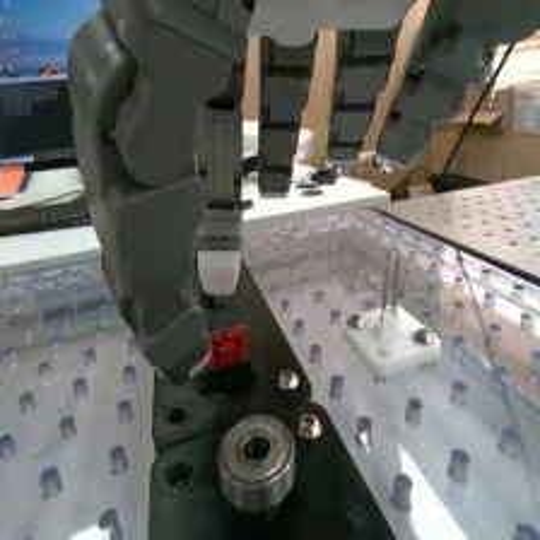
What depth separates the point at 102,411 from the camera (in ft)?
0.509

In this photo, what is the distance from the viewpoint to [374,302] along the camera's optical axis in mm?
219

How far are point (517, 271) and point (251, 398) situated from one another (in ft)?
0.722

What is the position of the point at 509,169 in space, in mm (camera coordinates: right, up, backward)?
(1789, 565, -2478)

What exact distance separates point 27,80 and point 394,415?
1.057 m

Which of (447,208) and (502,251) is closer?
(502,251)

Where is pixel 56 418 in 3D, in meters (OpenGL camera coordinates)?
(-0.102, -0.053, -0.154)

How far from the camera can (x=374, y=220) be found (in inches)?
14.29

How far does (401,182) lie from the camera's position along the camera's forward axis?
10.200 ft

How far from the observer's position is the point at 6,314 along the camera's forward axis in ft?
0.807

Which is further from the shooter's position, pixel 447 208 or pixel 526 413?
pixel 447 208

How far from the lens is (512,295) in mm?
211

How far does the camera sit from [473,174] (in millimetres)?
2735

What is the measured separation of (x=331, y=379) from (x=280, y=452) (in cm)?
6.6

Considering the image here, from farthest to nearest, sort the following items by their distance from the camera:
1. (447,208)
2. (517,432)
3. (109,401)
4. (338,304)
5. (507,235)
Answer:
(447,208) → (507,235) → (338,304) → (109,401) → (517,432)

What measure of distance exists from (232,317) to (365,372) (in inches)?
3.13

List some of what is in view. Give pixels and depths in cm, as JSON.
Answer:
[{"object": "red pcb board", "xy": [230, 348], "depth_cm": 14.5}, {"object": "black strip", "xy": [343, 488], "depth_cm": 10.5}, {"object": "white block", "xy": [391, 341], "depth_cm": 16.9}]

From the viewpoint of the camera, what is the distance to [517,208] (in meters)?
0.364
